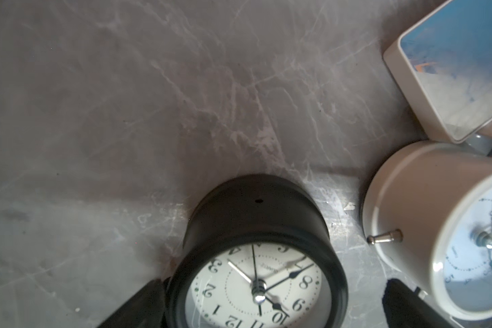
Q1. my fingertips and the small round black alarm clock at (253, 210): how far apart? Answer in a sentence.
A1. The small round black alarm clock at (253, 210) lies roughly 3.3 cm from the fingertips.

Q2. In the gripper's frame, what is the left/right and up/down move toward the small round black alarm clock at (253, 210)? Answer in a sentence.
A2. To line the gripper up with the small round black alarm clock at (253, 210) in its own frame, it should move 1.1 cm left and 2.5 cm up.

